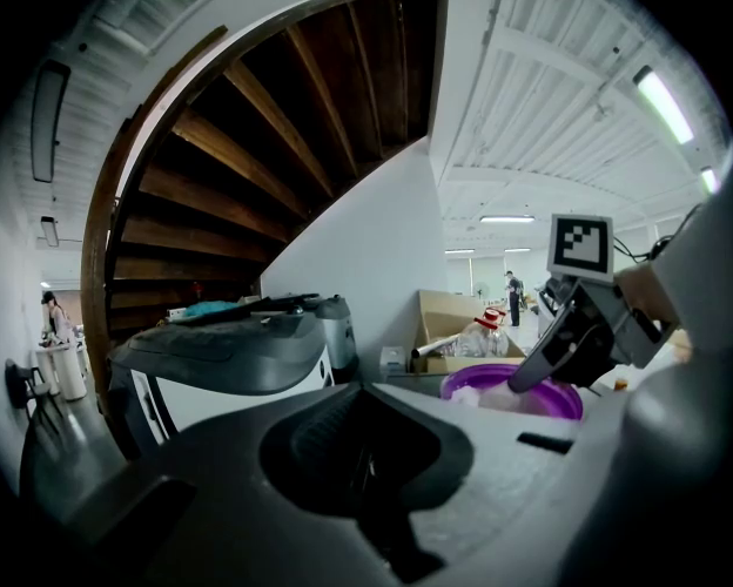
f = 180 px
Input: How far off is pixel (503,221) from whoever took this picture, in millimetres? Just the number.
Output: 2876
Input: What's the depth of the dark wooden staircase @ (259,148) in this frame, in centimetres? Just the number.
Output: 69.2
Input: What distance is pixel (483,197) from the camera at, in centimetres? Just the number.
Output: 261.3
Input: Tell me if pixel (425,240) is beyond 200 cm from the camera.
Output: no
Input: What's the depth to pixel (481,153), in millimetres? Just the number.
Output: 1560
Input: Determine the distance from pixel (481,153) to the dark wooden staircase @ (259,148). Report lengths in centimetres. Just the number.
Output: 227.7
